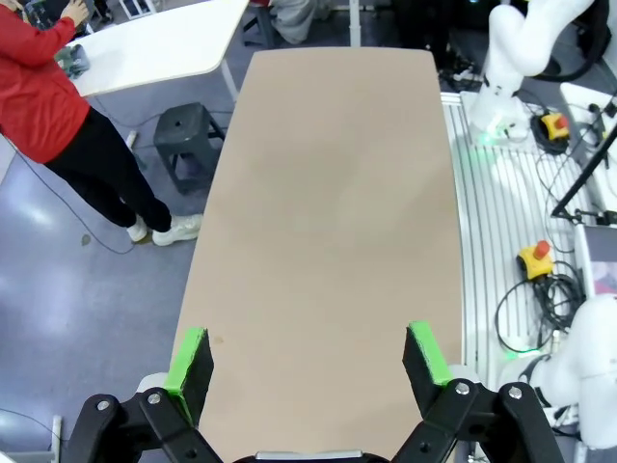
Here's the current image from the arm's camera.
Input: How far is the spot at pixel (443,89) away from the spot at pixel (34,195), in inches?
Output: 125.7 in
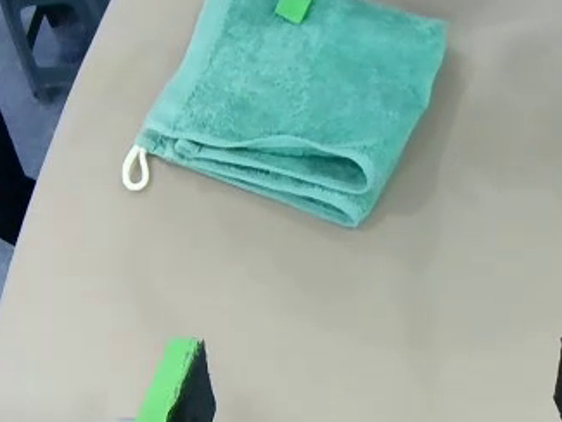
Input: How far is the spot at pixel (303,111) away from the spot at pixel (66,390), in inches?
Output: 9.7 in
